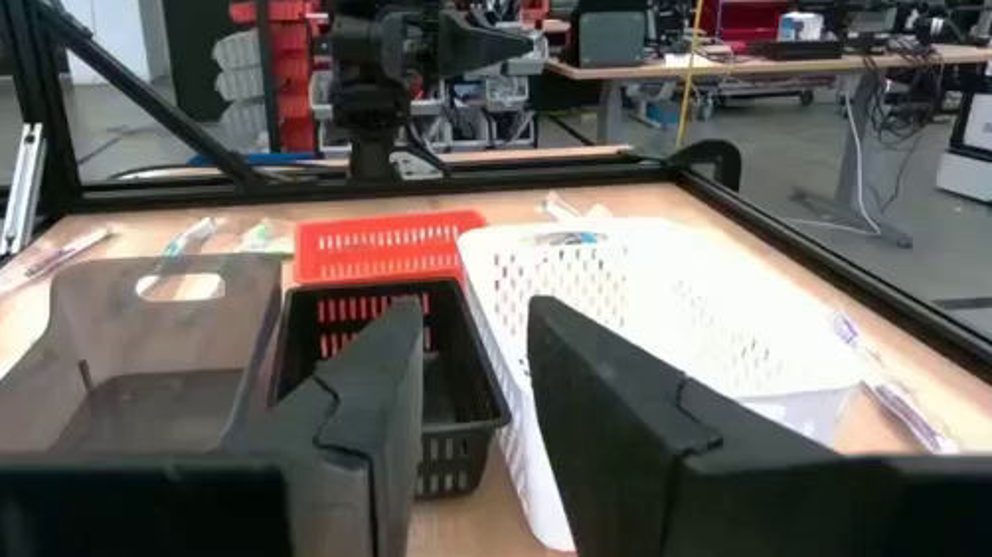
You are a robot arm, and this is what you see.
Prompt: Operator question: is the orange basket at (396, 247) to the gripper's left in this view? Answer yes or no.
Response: yes

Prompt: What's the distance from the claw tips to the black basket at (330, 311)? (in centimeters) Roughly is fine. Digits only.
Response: 32

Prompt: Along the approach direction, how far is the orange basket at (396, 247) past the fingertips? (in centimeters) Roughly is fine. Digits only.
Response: 34

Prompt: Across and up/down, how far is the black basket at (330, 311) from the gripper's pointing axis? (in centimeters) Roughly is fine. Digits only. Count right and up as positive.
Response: (-6, -15)

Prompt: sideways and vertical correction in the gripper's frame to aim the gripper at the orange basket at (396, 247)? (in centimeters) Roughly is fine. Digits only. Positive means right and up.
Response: (-2, -14)

